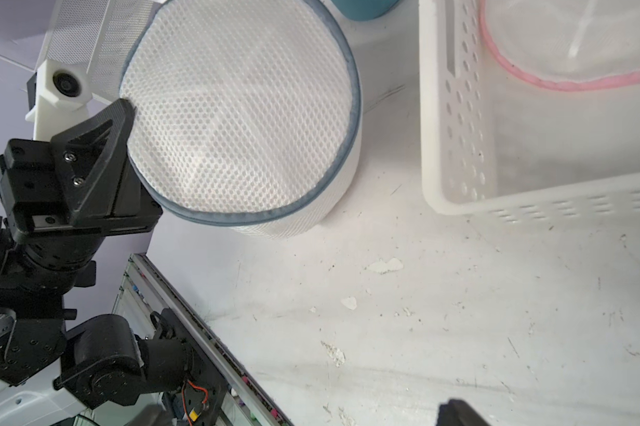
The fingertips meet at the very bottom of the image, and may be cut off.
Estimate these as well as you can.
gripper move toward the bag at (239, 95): Left 0.041m; up 0.056m; forward 0.169m.
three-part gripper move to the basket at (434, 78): Right 0.080m; up 0.065m; forward 0.166m.
